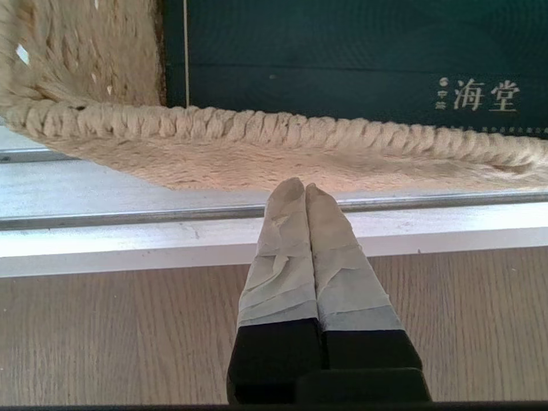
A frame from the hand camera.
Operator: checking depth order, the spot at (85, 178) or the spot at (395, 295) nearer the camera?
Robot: The spot at (85, 178).
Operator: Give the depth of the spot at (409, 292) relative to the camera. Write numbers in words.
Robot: Thirteen inches.
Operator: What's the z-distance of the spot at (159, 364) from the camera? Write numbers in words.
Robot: Twelve inches.
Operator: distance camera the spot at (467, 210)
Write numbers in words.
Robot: Nine inches.
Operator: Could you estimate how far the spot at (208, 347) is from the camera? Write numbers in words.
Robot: Twelve inches.
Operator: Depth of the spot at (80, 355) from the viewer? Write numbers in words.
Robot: Twelve inches.
